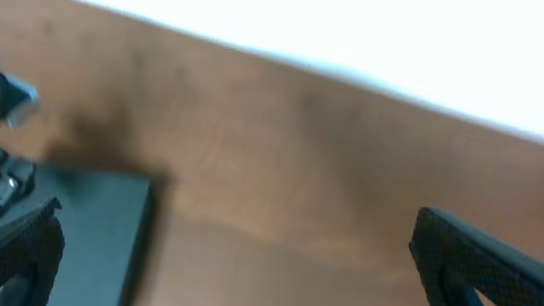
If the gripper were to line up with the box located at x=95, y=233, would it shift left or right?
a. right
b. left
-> b.
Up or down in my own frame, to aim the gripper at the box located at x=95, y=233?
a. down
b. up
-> a.
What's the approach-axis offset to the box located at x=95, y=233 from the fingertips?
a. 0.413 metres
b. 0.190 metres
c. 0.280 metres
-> c.
